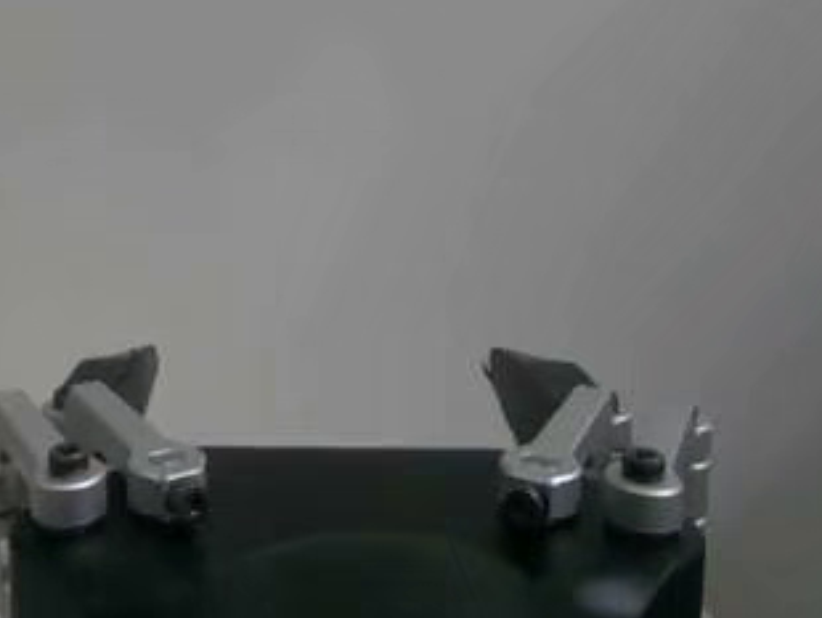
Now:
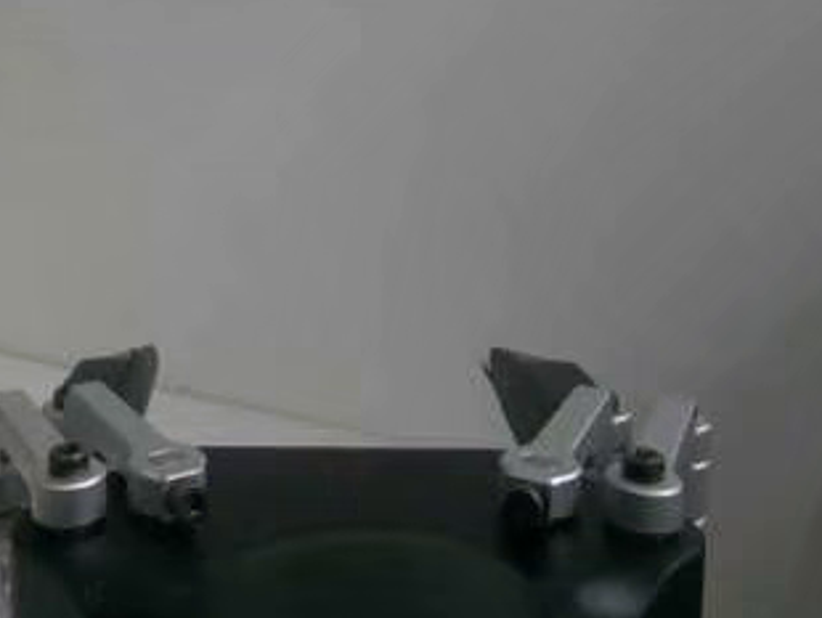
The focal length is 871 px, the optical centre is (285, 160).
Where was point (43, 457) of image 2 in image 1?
on the gripper
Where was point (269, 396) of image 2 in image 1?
hidden
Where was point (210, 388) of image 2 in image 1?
hidden
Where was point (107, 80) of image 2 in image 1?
[171, 190]
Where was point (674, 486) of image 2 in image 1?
on the gripper
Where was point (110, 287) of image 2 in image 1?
[194, 387]
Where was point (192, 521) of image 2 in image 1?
on the gripper
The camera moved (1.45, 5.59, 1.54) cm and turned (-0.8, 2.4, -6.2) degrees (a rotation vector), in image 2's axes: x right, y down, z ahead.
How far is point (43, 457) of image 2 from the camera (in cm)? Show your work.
Match in image 1: it moves with the camera, so can't triangulate
Estimated depth: about 14.8 cm
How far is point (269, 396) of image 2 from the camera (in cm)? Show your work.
Match in image 1: hidden, so can't triangulate
Estimated depth: about 61.6 cm
